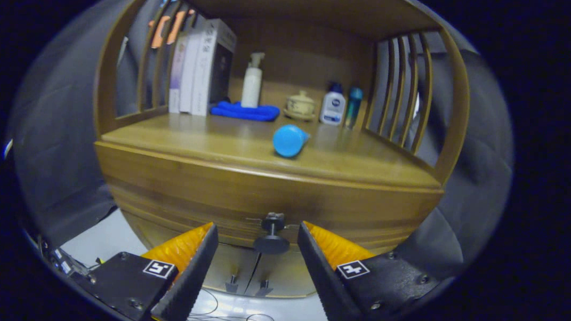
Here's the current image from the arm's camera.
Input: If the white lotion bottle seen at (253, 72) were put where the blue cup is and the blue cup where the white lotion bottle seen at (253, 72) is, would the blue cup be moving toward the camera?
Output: no
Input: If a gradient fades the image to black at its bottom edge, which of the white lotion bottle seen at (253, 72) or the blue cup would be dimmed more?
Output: the blue cup
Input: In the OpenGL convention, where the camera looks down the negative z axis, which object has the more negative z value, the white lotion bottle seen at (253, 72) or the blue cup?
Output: the white lotion bottle
